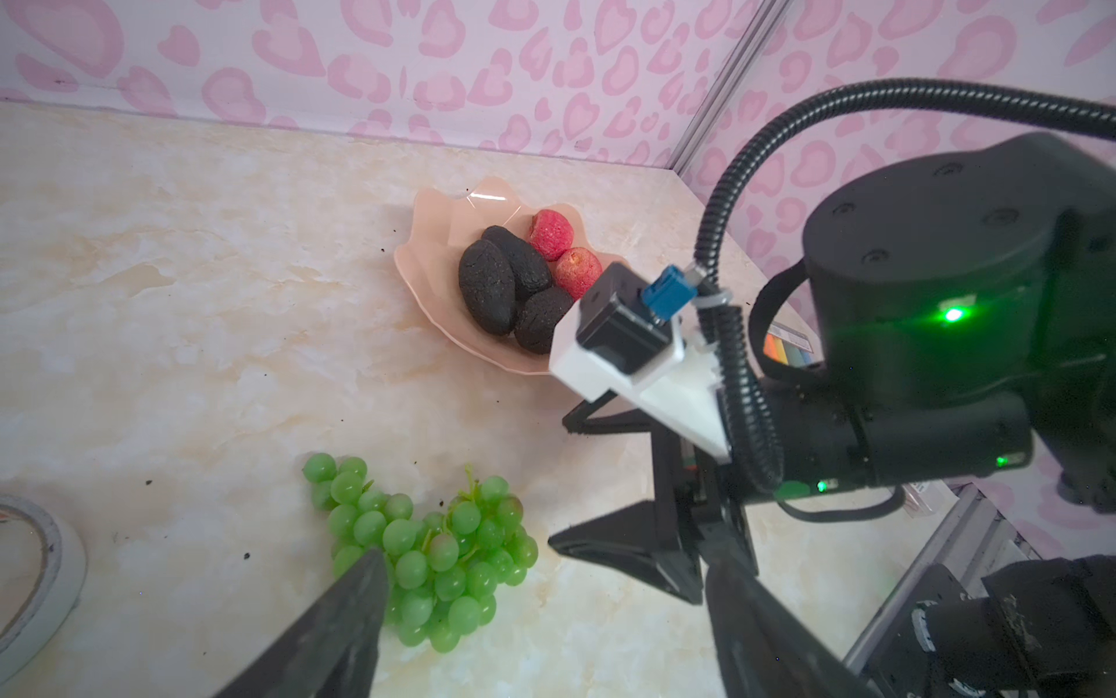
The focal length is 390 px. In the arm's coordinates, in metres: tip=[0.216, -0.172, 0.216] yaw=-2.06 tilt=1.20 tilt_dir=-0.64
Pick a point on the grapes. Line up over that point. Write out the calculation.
Grapes: pixel (428, 545)
Spot straight below the gripper: (423, 654)
Offset right in the image ≈ -0.013 m
Offset up in the image ≈ 0.044 m
Image right, in the arm's axes = (cos(yaw), sin(yaw)) = (cos(-2.06), sin(-2.06)) = (-0.470, -0.883)
Image up, in the arm's axes = (-sin(yaw), cos(yaw)) = (0.883, -0.470)
Move = offset right * image right + offset up * image up = -0.013 * (-0.470, -0.883) + 0.044 * (0.883, -0.470) = (0.045, -0.009) m
New position = tip + move = (0.216, -0.172) + (0.045, -0.009) = (0.261, -0.181) m
Distance to move = sqrt(0.045^2 + (-0.009)^2) = 0.046 m
Lined up to begin with (within 0.02 m)? 0.046 >= 0.02, so no
